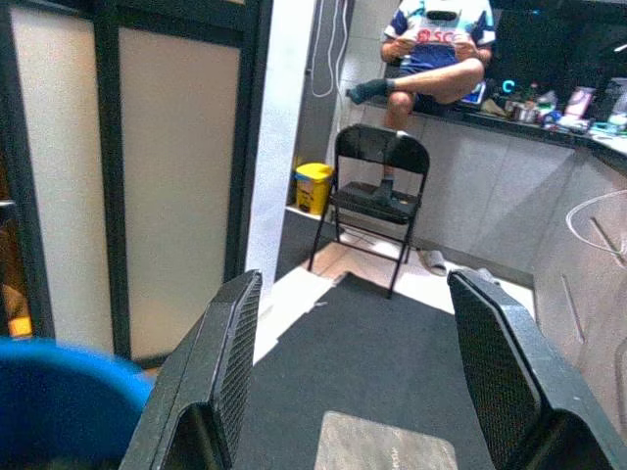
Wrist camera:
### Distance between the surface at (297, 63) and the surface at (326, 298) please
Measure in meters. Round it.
Approx. 0.86 meters.

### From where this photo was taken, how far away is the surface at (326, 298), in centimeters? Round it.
Approx. 154 centimeters.

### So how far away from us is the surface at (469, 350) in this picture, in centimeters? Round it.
Approx. 9 centimeters.

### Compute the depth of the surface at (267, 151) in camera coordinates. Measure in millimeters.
Approx. 1053 millimeters.

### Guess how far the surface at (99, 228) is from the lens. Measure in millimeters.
Approx. 848 millimeters.

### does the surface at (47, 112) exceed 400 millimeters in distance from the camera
Yes.

